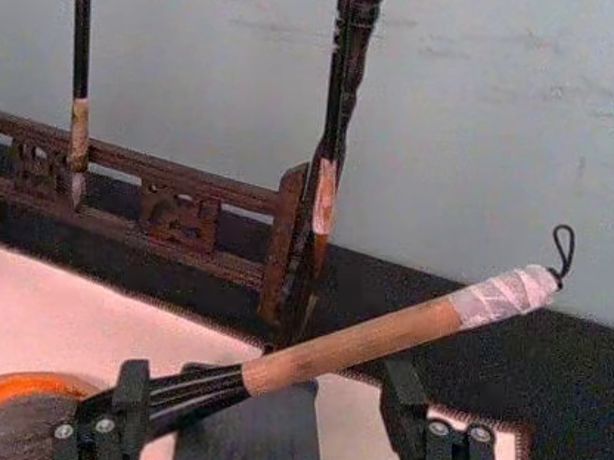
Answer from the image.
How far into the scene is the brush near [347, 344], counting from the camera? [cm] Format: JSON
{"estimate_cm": 21.8}
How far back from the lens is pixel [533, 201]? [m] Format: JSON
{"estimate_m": 0.435}
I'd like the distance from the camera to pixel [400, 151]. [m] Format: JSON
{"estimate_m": 0.445}
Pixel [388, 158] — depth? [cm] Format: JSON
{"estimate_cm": 45.0}
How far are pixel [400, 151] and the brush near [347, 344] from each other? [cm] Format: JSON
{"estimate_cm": 25.5}
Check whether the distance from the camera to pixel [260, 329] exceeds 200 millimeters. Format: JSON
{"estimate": true}
